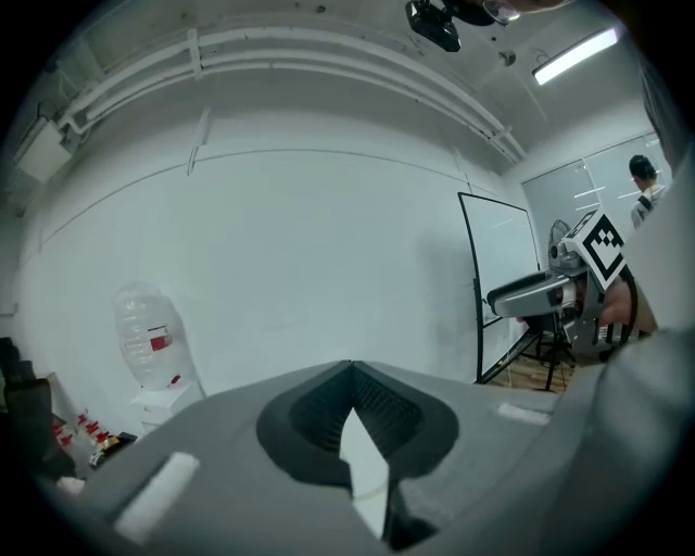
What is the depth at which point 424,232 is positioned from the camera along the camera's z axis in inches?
42.88

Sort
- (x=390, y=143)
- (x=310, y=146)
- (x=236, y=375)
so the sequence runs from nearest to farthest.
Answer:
(x=236, y=375) < (x=310, y=146) < (x=390, y=143)

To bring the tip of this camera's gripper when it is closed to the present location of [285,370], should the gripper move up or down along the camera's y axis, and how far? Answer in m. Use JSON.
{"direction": "down", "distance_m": 0.424}

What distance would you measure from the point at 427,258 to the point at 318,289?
76.7cm

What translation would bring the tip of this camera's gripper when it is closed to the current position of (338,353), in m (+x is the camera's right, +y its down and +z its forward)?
(-0.065, 0.353, 0.737)

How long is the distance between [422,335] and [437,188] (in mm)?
1191

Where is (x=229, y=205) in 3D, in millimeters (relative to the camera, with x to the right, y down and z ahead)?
(-645, -398, 730)

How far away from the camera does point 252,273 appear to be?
2.470 feet

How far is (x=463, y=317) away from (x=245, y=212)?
5.475 feet

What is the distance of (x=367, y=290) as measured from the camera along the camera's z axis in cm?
92.5

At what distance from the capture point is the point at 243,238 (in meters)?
0.749

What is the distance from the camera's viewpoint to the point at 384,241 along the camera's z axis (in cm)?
98.5

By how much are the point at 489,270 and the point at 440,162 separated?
45.77 inches

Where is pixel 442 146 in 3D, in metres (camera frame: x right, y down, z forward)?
(1.015, -1.445, 1.338)

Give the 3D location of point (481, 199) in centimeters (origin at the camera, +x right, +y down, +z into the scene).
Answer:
(92.2, -55.6, 88.6)

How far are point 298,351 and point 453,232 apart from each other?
4.630ft

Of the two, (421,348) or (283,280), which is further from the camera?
(421,348)

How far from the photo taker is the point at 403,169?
109.7 centimetres

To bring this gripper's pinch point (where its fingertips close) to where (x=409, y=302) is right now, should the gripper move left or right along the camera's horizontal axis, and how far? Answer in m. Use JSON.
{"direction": "right", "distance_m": 0.383}

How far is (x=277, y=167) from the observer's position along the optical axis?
0.820 m

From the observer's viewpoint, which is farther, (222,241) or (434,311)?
(434,311)

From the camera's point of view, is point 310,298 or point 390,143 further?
point 390,143

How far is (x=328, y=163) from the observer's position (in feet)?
3.009

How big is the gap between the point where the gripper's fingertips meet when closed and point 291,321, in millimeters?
762

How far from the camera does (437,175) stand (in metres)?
1.217

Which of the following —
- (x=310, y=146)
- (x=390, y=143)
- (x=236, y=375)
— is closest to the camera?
(x=236, y=375)

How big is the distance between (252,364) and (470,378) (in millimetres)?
1737
